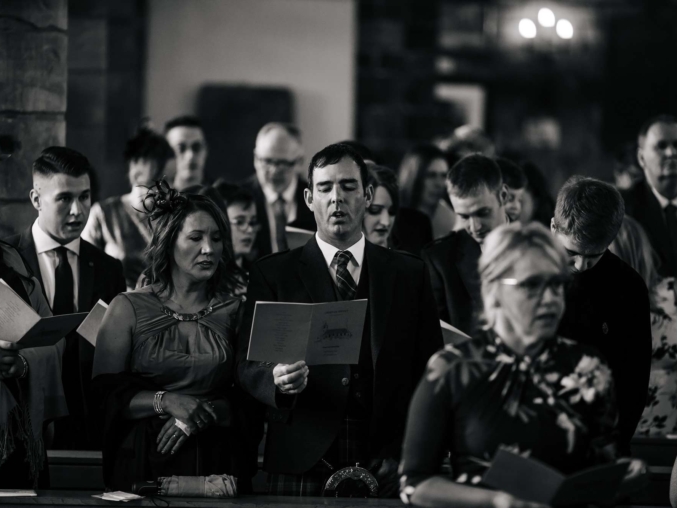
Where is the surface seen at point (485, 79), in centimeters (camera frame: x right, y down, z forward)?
(147, -174, 1970)

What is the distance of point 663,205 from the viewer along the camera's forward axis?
973 centimetres

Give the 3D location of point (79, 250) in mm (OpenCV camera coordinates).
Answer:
(-1043, -12, 7967)

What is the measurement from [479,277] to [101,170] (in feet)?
31.9

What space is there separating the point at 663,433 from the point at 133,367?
3.02m

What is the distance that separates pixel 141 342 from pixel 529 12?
13415mm

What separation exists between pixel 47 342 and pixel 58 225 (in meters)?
1.50

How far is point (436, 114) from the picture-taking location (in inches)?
764

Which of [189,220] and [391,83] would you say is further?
[391,83]

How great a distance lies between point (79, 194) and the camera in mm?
7814

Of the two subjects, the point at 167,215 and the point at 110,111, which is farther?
the point at 110,111

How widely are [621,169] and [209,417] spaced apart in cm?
834

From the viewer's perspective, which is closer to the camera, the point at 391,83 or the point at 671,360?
the point at 671,360

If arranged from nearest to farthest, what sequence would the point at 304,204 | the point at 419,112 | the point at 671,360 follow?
the point at 671,360 → the point at 304,204 → the point at 419,112

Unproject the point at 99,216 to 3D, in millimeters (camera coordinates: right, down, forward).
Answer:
(-1232, -194, 10204)

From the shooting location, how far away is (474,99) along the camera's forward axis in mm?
19611

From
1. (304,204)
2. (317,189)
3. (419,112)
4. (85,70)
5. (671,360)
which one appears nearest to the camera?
(317,189)

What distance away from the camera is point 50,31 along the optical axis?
30.8 ft

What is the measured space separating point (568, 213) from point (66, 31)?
3960 mm

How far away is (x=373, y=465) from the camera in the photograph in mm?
6324

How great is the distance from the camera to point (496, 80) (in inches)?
778

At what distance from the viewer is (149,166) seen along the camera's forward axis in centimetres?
1021

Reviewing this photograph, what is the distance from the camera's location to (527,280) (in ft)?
14.3
